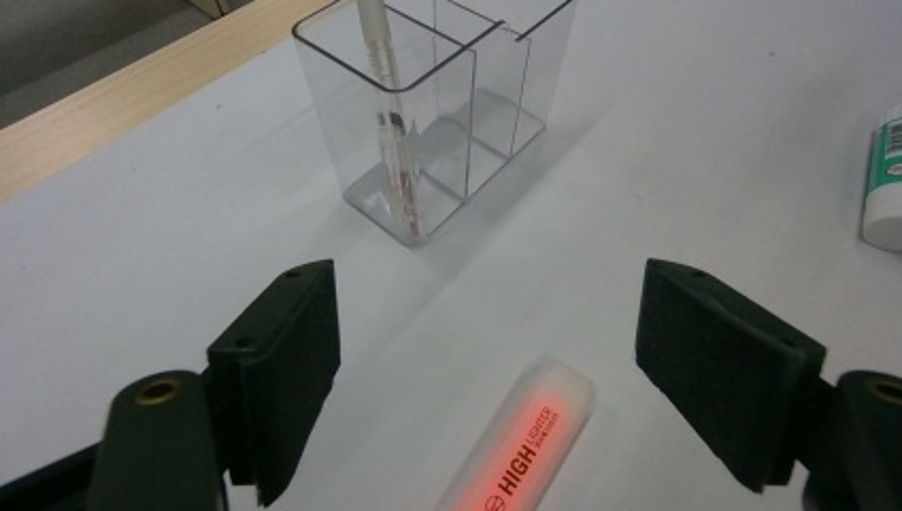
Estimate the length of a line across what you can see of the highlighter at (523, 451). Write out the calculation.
Physical span ≈ 3.2 cm
Edges: (488, 428), (556, 472)
Span in pixels = √((556 − 488)² + (472 − 428)²) = 81 px
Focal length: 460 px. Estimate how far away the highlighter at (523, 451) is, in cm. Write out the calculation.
Distance from the camera = focal length × physical span ÷ span in pixels = 460 × 3.2 ÷ 81 = 18.2 cm
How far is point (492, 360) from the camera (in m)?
0.214
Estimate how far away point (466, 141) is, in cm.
21.7
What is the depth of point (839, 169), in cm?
27.8
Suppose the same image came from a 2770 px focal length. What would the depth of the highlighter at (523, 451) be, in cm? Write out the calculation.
Distance from the camera = focal length × physical span ÷ span in pixels = 2770 × 3.2 ÷ 81 = 109.4 cm
